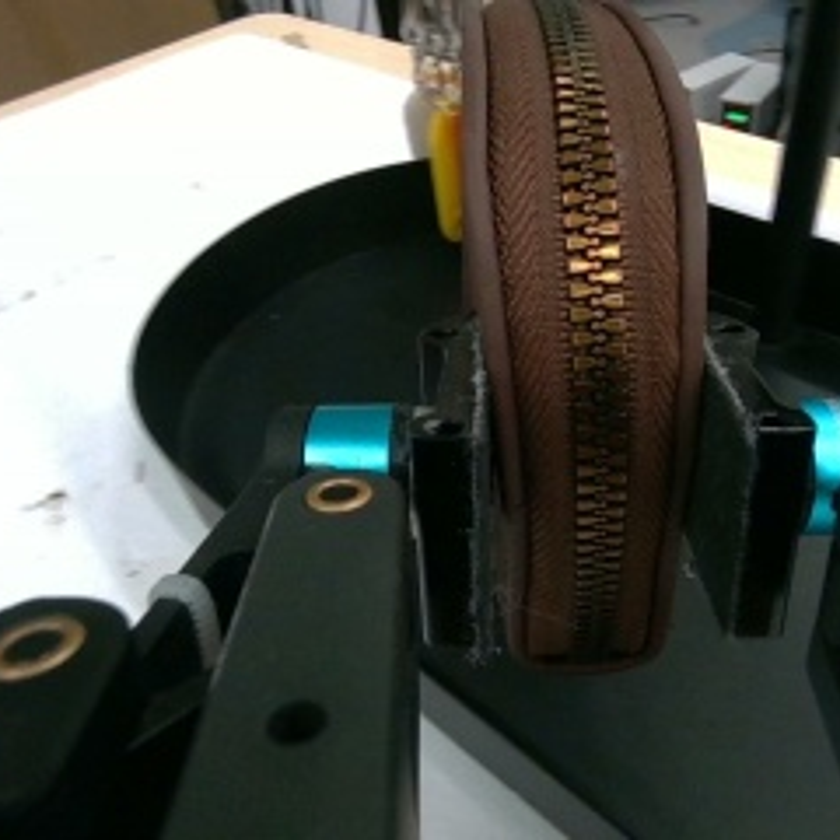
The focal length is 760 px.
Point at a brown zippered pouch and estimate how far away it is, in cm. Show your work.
Position in the image: (575, 316)
Opposite edges: (481, 336), (705, 336)
Apparent size = 705 - 481 = 224 px
Actual size ~ 2.8 cm
Distance from the camera = focal length * actual size / apparent size = 760 * 2.8 / 224 = 9.5 cm
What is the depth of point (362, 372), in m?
0.23
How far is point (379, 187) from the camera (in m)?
0.26
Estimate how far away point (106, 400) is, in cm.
23.1
